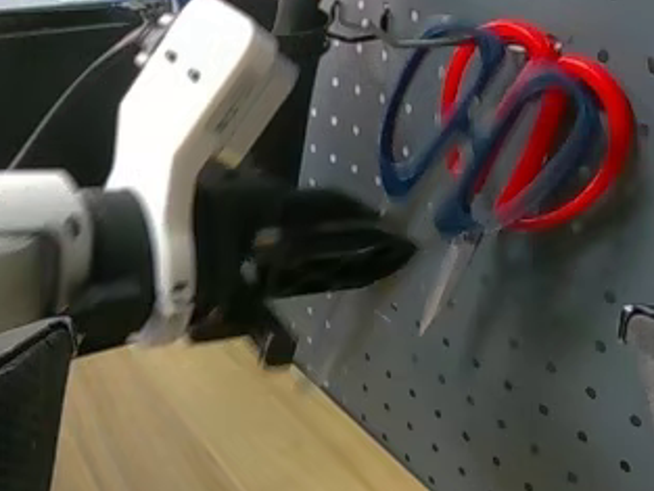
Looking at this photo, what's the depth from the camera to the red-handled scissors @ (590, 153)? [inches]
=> Approximately 12.9 in.
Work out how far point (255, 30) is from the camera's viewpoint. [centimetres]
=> It's about 25.4 cm away.
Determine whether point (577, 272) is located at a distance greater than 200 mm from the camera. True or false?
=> true
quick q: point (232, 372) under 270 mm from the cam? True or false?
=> false
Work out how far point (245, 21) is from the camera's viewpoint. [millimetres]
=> Its depth is about 256 mm.
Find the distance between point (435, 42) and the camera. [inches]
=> 14.7 in.
